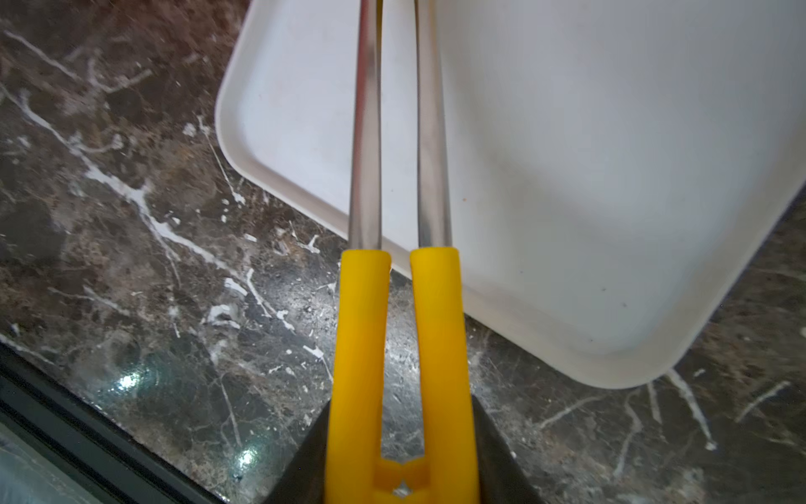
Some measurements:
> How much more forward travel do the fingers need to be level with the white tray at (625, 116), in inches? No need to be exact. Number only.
3
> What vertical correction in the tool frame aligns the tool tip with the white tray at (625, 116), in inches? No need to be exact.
up: 3
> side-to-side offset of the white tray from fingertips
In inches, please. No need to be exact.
right: 4
